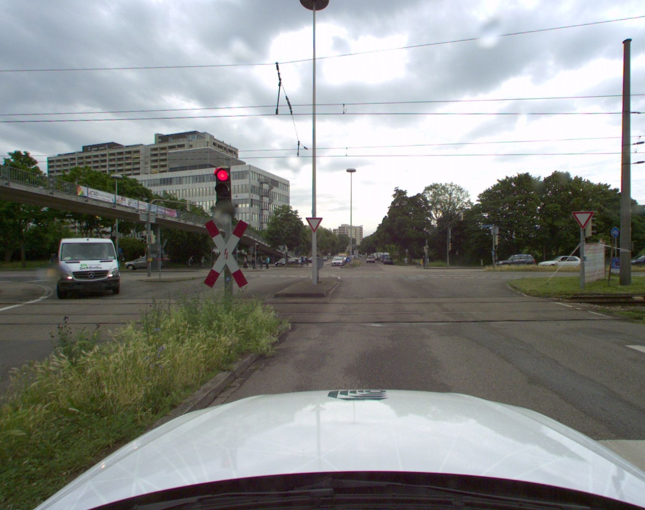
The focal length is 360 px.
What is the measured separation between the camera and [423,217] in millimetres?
63513

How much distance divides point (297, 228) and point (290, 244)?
2581mm

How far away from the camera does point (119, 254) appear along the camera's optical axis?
1604cm

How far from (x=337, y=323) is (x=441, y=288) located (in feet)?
28.7

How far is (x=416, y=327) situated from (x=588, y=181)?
59.1 meters

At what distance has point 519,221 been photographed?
1947 inches

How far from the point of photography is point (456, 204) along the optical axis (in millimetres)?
61435

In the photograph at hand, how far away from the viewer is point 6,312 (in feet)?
36.2

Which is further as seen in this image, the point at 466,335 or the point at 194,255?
the point at 194,255

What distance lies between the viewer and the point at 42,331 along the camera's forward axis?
7865 mm

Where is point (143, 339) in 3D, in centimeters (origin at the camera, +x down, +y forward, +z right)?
(101, 456, -216)

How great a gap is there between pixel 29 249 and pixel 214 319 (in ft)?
260

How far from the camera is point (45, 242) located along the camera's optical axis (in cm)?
6299

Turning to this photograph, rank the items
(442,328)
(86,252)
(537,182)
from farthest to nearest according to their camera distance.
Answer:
(537,182)
(86,252)
(442,328)

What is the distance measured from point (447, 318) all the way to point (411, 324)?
1348 mm

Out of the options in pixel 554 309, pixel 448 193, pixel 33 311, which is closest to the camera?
pixel 554 309

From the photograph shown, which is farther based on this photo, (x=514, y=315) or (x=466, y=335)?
(x=514, y=315)

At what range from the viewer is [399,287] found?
1588cm

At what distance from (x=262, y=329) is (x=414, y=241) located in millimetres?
60539

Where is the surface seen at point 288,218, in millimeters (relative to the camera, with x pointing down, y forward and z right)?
(-5158, 52500, -4670)

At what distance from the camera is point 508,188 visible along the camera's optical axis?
2014 inches

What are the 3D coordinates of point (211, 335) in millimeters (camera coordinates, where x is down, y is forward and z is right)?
(1092, 5025, -1487)

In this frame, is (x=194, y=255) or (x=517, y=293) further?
(x=194, y=255)
